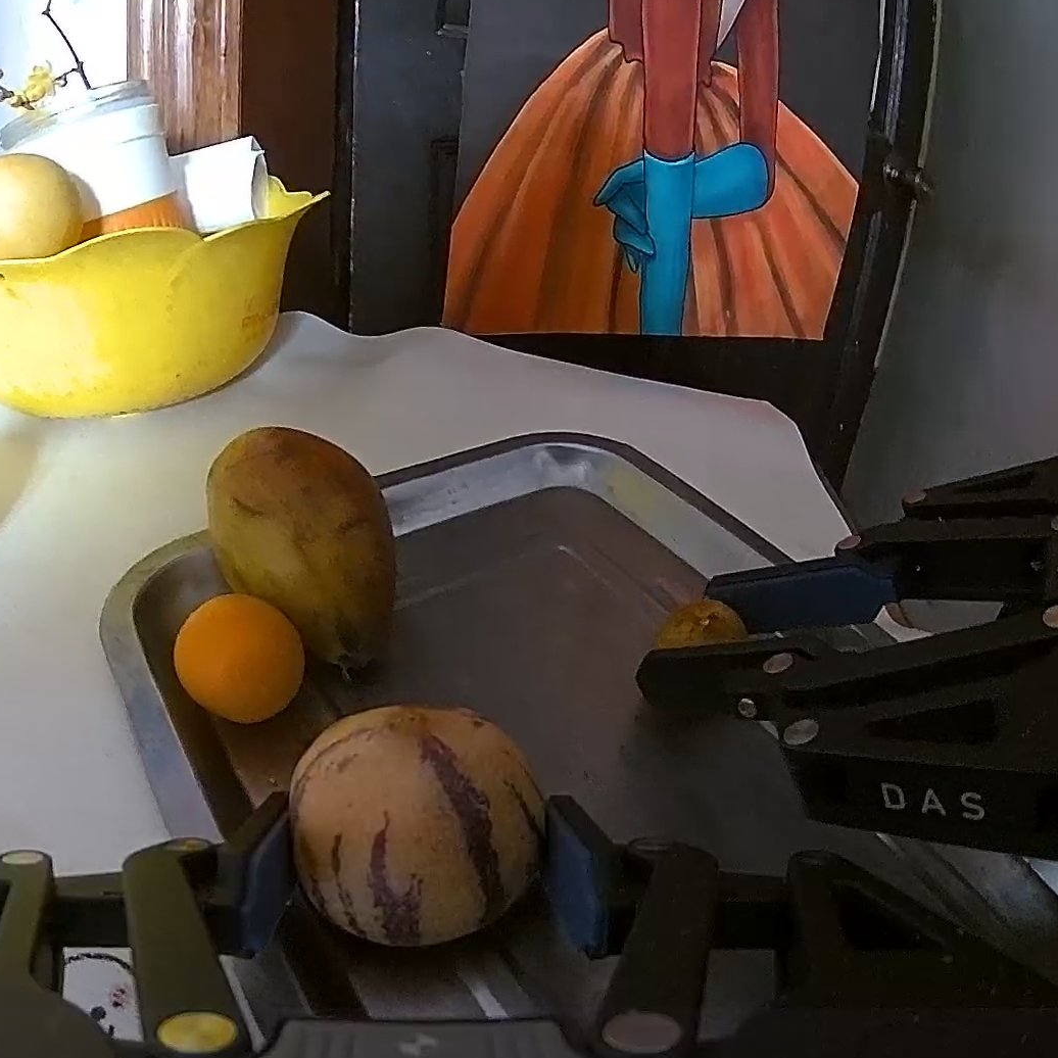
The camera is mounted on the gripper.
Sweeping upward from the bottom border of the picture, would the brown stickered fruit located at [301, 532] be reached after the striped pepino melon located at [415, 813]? yes
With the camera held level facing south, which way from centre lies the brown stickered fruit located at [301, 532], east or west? east
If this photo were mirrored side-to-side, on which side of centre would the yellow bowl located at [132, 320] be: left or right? right
